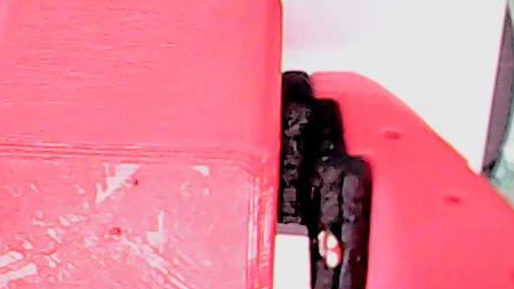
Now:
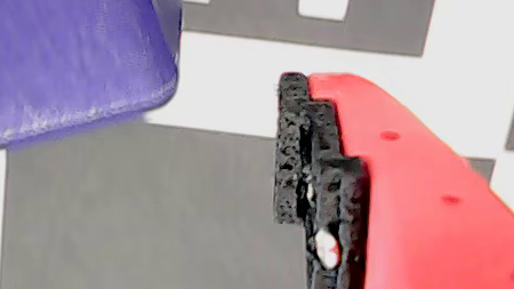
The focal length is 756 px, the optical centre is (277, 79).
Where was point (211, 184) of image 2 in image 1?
out of view
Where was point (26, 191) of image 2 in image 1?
out of view
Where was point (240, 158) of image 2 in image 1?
out of view
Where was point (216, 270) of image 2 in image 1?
out of view
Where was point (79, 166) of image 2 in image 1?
out of view
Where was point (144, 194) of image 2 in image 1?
out of view
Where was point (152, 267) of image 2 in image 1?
out of view
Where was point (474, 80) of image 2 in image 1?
out of view
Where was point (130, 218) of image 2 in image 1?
out of view
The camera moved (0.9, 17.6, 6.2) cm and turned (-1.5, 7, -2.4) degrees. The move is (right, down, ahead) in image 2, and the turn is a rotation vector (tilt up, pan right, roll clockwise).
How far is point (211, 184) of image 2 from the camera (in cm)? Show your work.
Same point in image 1: out of view, so can't triangulate
Depth ~ 25.3 cm
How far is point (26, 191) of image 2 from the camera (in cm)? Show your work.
Same point in image 1: out of view, so can't triangulate
Depth ~ 25.1 cm
